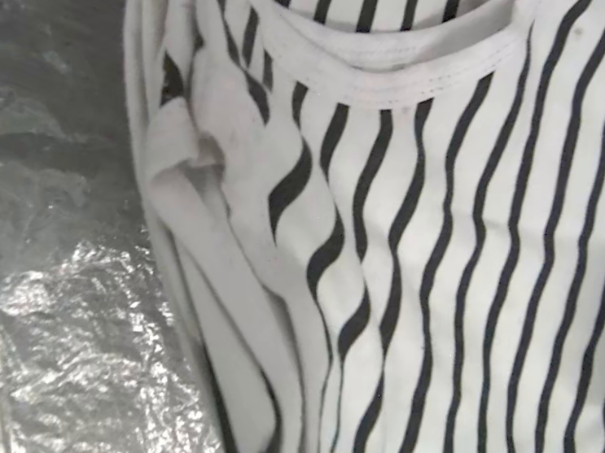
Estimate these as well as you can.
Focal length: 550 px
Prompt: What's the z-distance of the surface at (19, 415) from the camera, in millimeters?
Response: 157

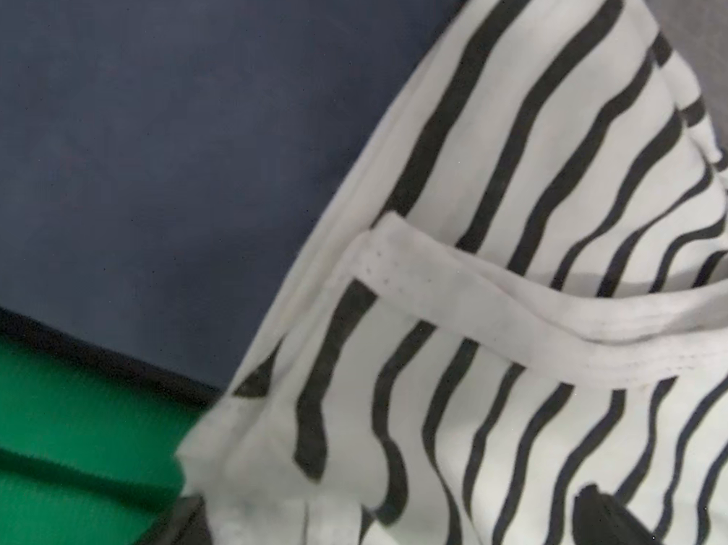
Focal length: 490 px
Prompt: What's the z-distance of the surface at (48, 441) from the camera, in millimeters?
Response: 109

